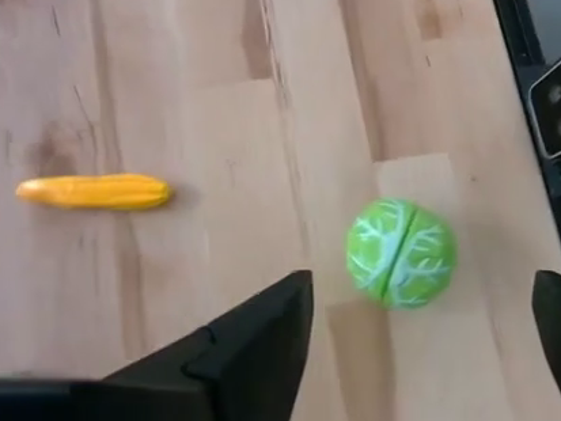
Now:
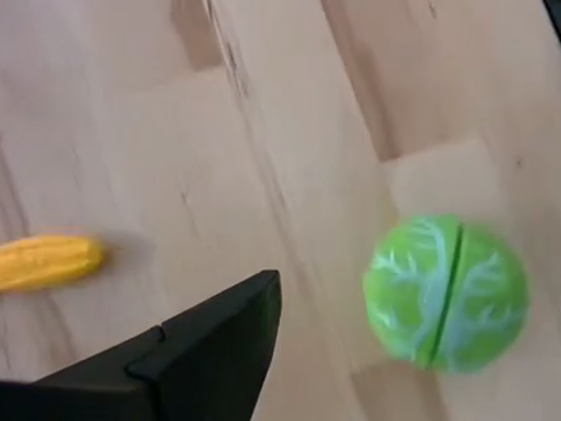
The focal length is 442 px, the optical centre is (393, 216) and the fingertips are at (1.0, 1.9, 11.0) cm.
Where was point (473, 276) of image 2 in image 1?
[417, 237]
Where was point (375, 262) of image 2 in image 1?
[356, 223]
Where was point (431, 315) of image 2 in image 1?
[385, 261]
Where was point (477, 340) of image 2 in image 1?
[415, 281]
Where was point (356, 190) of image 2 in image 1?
[352, 178]
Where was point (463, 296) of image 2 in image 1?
[409, 250]
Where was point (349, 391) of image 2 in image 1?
[324, 317]
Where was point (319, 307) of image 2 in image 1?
[313, 253]
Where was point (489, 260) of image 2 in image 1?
[431, 228]
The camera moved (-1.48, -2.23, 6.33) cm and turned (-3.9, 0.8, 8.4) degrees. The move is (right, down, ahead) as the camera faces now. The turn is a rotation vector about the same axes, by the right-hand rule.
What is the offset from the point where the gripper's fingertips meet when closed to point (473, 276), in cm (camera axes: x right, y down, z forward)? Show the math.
Match in image 1: (417, 237)
Lens distortion: small
Corrected for the turn = (417, 237) rotated by (3.9, -0.8, -8.4) degrees = (411, 204)
Disparity in y = 204 − 276 = -72 px
Pixels from centre = 204 − 216 = -12 px
Depth = (focal length × move down − pixels from centre × move ahead) / disparity = (442 × (-2.23) − (-12) × 6.33) / (-72) = (-985.66 − (-75.96)) / (-72) = -909.7 / (-72) = 12.6 cm
Right of the camera = (x − centre x) × depth / focal length = (473 − 393) × 12.6 / 442 = 2.3 cm
Down from the camera = (y − centre y) × depth / focal length = (276 − 216) × 12.6 / 442 = 1.7 cm
Offset = (right, down, depth) − fingertips = (2.3, 1.7, 12.6) − (1.0, 1.9, 11.0) = (1.3, -0.2, 1.6) cm
If I closed now, would that point be between the fingertips? no
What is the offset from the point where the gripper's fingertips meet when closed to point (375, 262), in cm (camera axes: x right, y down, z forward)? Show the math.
Match in image 1: (356, 223)
Lens distortion: small
Corrected for the turn = (356, 223) rotated by (3.9, -0.8, -8.4) degrees = (349, 199)
Disparity in y = 199 − 262 = -63 px
Pixels from centre = 199 − 216 = -17 px
Depth = (focal length × move down − pixels from centre × move ahead) / disparity = (442 × (-2.23) − (-17) × 6.33) / (-63) = (-985.66 − (-107.61)) / (-63) = -878.05 / (-63) = 13.9 cm
Right of the camera = (x − centre x) × depth / focal length = (375 − 393) × 13.9 / 442 = -0.6 cm
Down from the camera = (y − centre y) × depth / focal length = (262 − 216) × 13.9 / 442 = 1.4 cm
Offset = (right, down, depth) − fingertips = (-0.6, 1.4, 13.9) − (1.0, 1.9, 11.0) = (-1.6, -0.5, 2.9) cm
If I closed now, would that point be between the fingertips? no
